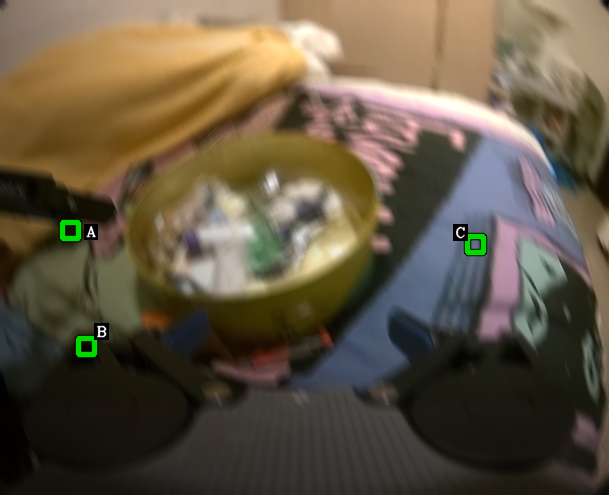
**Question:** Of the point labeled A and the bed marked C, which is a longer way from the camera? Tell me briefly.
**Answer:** the point labeled A

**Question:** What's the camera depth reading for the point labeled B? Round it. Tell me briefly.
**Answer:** Approximately 7 centimeters.

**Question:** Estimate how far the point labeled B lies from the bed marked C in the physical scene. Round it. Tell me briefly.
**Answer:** Around 37 centimeters, point to point.

